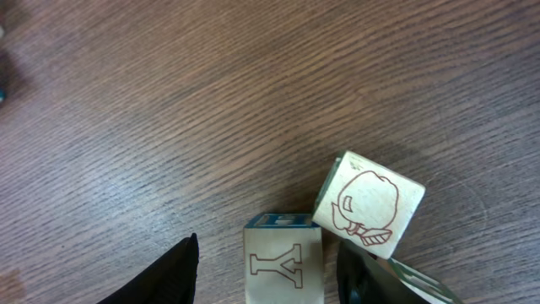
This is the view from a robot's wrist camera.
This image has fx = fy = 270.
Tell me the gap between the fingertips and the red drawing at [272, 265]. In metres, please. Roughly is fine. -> 0.01 m
